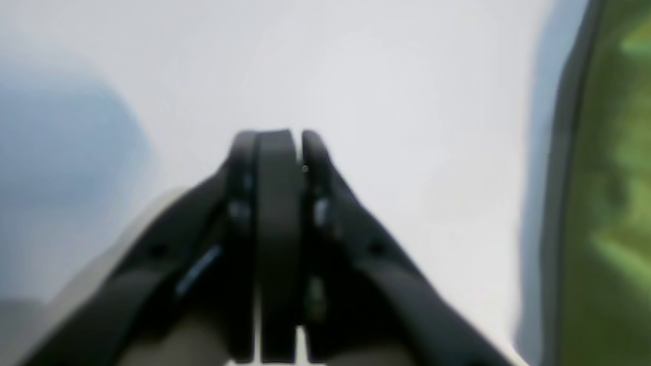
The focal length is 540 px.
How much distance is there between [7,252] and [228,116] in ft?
0.240

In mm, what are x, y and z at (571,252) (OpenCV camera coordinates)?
(70, 20, 163)

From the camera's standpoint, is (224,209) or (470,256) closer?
(224,209)

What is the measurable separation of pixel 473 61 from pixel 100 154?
4.46 inches

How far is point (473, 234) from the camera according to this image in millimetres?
166

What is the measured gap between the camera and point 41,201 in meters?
0.146

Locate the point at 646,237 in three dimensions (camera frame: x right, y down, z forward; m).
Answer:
(0.087, 0.015, 0.156)

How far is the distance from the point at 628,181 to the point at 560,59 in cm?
4.2

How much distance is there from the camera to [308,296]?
0.097m

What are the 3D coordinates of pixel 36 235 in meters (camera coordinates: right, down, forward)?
(-0.082, 0.015, 0.145)

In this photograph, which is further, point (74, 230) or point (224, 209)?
point (74, 230)

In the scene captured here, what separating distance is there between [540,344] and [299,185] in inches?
4.20

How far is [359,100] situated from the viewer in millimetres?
162

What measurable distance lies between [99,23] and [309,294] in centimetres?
10.5

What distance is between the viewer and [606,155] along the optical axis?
0.527 ft

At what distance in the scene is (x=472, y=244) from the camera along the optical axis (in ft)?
0.544

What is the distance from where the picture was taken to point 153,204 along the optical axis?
5.93 inches

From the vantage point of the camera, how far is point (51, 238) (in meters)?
0.146

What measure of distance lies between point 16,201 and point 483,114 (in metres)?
0.138

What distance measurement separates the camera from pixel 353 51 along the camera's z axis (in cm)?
16.3
